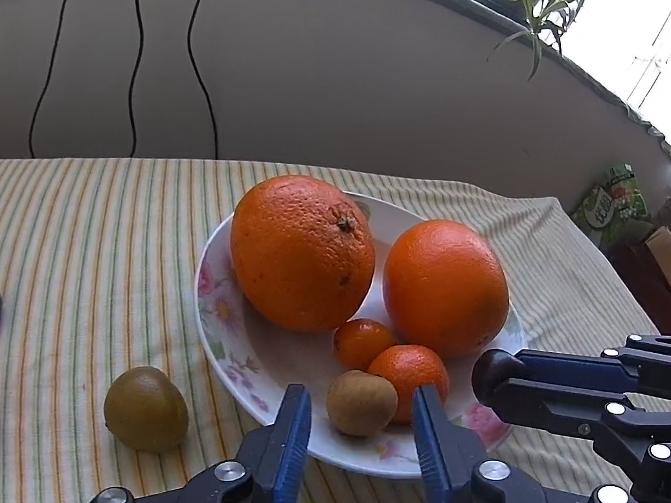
Real-world size check: the small brown fruit at [360, 401] or the orange at [302, 241], which is smaller?
the small brown fruit
To bring the orange at [302, 241] to the tangerine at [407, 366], should the robot move it toward the left or the right side of the image?
right
Compared to the tangerine, which way vertically is the orange at [302, 241] in the image, down or up?
up
To bring the orange at [302, 241] over to the small brown fruit at [360, 401], does the robot need to move it down or up in the image?
down
